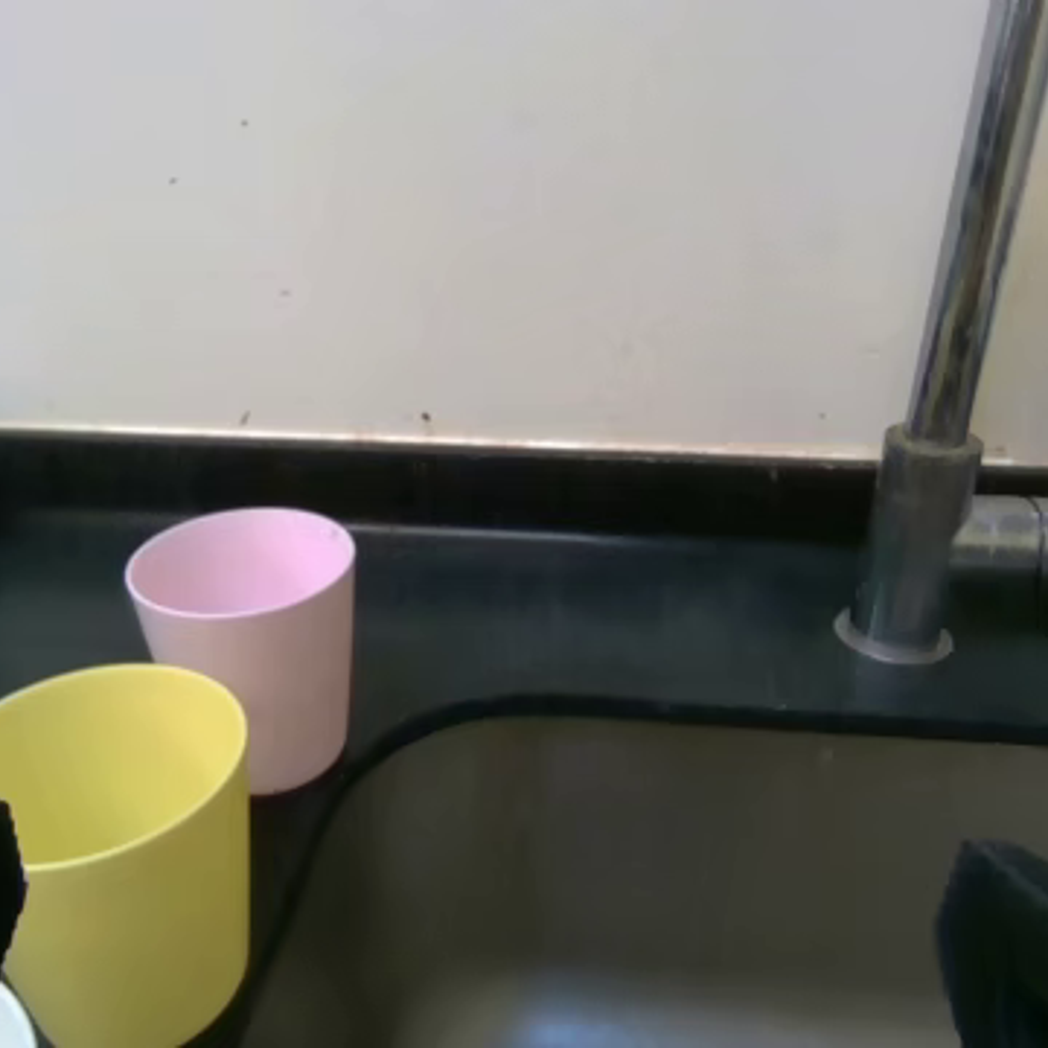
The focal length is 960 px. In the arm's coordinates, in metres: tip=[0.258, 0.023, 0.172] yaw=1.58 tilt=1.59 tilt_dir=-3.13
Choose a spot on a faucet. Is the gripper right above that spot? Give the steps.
Faucet: at (944, 528)
Spot straight below the gripper: below the image
Offset right in the image ~ 0.172 m
Offset up in the image ~ 0.263 m
Image right, in the arm's axes = (cos(yaw), sin(yaw)) = (cos(1.58), sin(1.58)) = (-0.009, 1.000)
Image up, in the arm's axes = (-sin(yaw), cos(yaw)) = (-1.000, -0.009)
Move = offset right * image right + offset up * image up = 0.172 * (-0.009, 1.000) + 0.263 * (-1.000, -0.009) = (-0.265, 0.170) m
Goal = tip + move = (0.258, 0.023) + (-0.265, 0.170) = (-0.007, 0.193) m
Distance to move = sqrt((-0.265)**2 + 0.170**2) = 0.315 m
Lined up (within 0.02 m)? 0.315 >= 0.02, so no
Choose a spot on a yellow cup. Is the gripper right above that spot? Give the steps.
Yellow cup: at (106, 752)
Spot straight below the gripper: below the image
Offset right in the image ~ -0.111 m
Offset up in the image ~ 0.134 m
Image right, in the arm's axes = (cos(yaw), sin(yaw)) = (cos(1.58), sin(1.58)) = (-0.009, 1.000)
Image up, in the arm's axes = (-sin(yaw), cos(yaw)) = (-1.000, -0.009)
Move = offset right * image right + offset up * image up = -0.111 * (-0.009, 1.000) + 0.134 * (-1.000, -0.009) = (-0.133, -0.112) m
Goal = tip + move = (0.258, 0.023) + (-0.133, -0.112) = (0.125, -0.089) m
Distance to move = sqrt((-0.133)**2 + (-0.112)**2) = 0.174 m
Lined up (within 0.02 m)? 0.174 >= 0.02, so no
